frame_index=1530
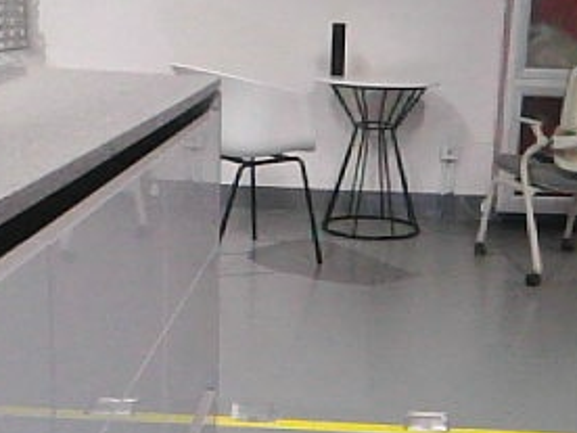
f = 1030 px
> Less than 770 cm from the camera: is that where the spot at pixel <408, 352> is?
Yes.
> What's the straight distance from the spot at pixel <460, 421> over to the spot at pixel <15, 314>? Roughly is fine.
207 cm.
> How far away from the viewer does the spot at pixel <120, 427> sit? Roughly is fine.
96 cm.
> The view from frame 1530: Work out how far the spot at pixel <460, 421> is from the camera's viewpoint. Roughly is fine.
261 cm.
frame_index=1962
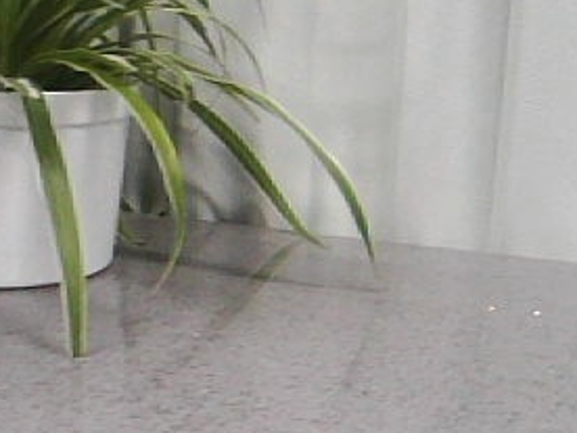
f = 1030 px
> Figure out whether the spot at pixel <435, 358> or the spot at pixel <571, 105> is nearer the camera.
The spot at pixel <435, 358>.
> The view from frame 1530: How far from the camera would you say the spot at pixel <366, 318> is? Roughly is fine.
347 cm.
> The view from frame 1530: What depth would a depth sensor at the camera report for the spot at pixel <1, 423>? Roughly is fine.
66 cm.
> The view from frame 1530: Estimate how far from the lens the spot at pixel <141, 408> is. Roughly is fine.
105 cm.
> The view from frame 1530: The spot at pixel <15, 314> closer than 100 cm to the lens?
Yes.
